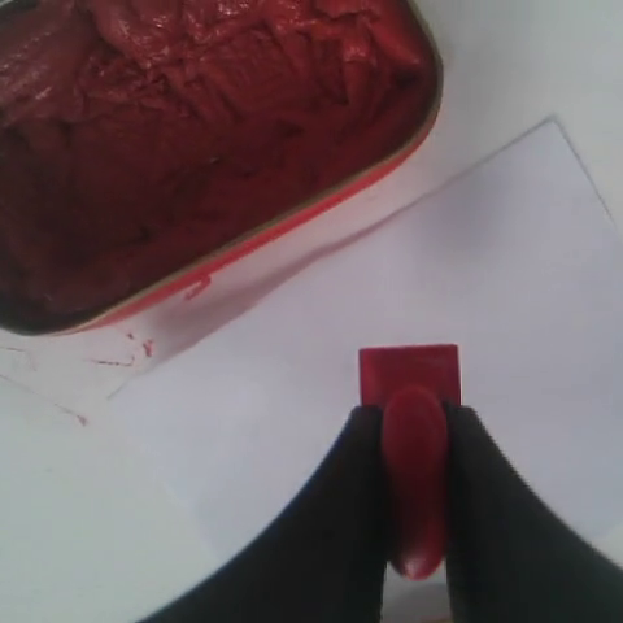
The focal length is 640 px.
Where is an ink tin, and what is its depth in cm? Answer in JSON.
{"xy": [186, 130], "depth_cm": 17.9}
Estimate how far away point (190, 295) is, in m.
0.182
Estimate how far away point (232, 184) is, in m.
0.175
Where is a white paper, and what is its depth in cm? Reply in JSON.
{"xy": [535, 299], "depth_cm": 18.4}
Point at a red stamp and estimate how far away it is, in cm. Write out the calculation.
Position in the image: (408, 377)
Edges: (409, 346), (416, 577)
Apparent size = √((416 - 409)² + (577 - 346)²) = 231 px
Actual size ≈ 4.2 cm
Distance = focal length · actual size / apparent size = 640 · 4.2 / 231 = 11.6 cm
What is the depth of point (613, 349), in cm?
18.3
